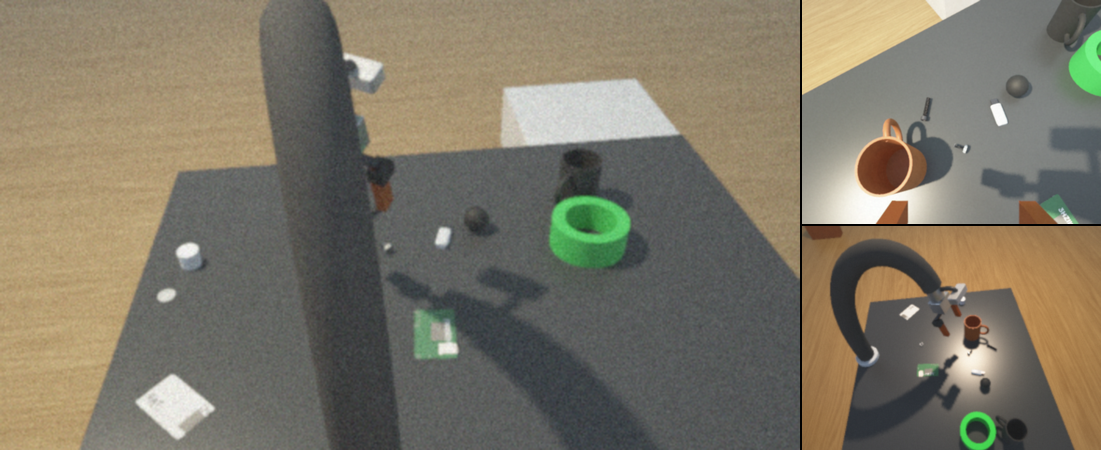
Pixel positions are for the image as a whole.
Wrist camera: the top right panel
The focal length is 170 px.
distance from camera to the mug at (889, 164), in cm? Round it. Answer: Around 29 cm.
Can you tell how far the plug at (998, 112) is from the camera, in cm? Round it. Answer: Around 30 cm.
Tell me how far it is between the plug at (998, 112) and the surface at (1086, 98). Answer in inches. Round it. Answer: Around 6 in.
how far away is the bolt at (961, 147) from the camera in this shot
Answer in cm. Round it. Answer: Around 29 cm.
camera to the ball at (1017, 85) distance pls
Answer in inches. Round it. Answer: Around 11 in.
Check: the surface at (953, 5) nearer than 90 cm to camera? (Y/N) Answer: N.
